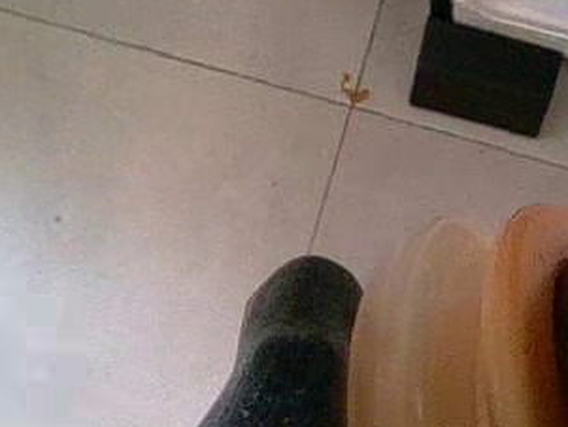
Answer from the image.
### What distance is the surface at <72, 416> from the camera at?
73 cm

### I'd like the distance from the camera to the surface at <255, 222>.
70 cm

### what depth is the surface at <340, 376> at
7 cm

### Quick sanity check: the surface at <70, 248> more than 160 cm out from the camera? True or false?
False

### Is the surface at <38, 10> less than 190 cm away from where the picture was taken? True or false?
True

